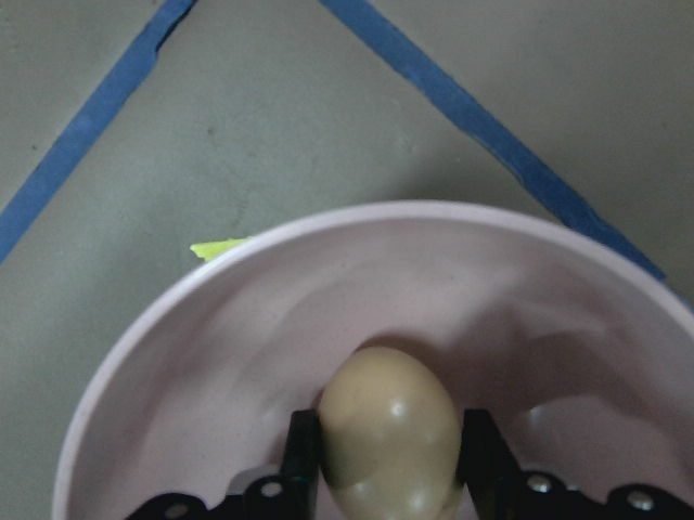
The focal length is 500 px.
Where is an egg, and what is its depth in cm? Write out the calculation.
Location: (388, 416)
Opposite edges: (322, 434), (460, 432)
Size in pixels = sqrt((460 - 322)^2 + (434 - 432)^2) = 138 px
Physical size: about 4.0 cm
Depth = focal length * physical size / size in pixels = 500 * 4.0 / 138 = 14.5 cm
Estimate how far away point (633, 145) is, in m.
0.159
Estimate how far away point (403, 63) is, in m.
0.157
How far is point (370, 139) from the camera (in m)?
0.160
